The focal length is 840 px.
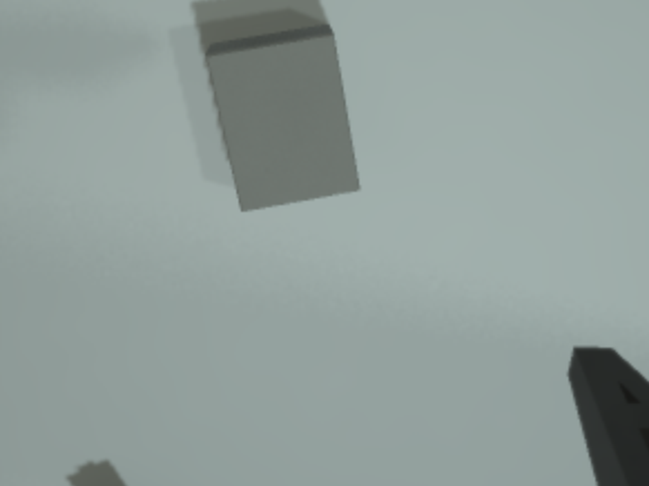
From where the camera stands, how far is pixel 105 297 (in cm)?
20.2

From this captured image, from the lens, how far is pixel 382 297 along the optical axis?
206mm

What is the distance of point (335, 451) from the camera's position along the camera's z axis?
0.728 feet

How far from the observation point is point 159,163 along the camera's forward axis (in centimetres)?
19.1

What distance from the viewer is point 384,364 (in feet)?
0.700

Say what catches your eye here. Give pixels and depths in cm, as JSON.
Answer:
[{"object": "block", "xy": [284, 117], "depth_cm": 17.3}]

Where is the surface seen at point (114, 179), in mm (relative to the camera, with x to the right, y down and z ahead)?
(-47, -14, 192)

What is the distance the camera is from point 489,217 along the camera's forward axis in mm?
200

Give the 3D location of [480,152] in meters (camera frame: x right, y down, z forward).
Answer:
(0.037, -0.021, 0.194)

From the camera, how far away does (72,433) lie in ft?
0.705

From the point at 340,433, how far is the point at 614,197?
0.093 m

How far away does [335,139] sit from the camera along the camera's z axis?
0.573ft
